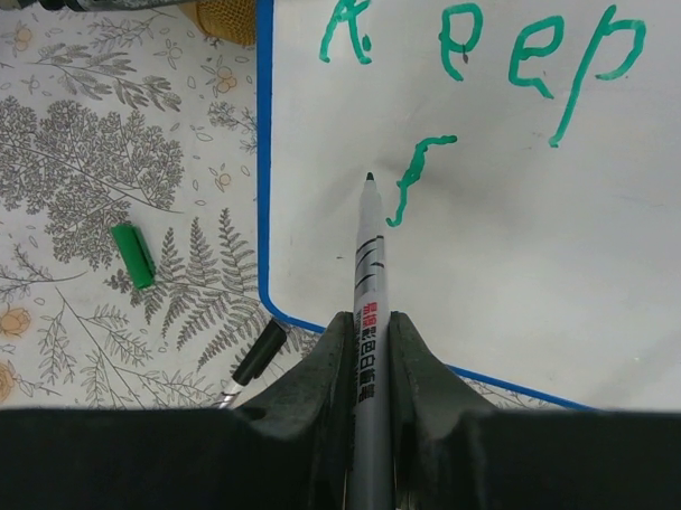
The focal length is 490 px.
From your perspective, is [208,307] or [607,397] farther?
[208,307]

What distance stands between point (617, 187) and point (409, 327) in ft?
0.337

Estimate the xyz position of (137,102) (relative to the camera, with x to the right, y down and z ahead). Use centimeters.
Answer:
(-13.3, -10.1, 32.9)

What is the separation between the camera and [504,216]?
0.192 meters

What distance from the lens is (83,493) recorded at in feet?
0.101

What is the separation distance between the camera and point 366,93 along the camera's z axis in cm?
17.8

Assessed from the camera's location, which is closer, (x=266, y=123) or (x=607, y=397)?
(x=266, y=123)

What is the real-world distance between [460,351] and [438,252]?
6.9 centimetres

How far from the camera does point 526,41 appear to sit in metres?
0.149

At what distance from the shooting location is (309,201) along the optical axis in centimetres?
21.9

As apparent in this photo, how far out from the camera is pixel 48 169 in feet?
1.082

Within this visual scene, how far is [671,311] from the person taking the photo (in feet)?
0.643

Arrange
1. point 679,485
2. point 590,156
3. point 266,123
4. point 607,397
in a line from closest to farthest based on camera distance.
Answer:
point 679,485
point 590,156
point 266,123
point 607,397

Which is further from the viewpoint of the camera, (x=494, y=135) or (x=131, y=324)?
(x=131, y=324)

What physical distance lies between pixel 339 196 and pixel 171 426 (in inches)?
7.20

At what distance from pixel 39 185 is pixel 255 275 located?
0.514ft

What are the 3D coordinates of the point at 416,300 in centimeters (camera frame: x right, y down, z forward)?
(3.8, 2.3, 23.9)

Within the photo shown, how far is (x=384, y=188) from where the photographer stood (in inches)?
7.95

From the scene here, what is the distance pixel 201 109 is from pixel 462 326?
0.217 metres

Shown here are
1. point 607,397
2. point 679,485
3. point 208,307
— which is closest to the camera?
point 679,485

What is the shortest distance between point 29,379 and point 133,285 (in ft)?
0.286

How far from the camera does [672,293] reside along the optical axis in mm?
190

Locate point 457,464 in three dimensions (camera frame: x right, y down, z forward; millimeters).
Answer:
(10, 18, 40)
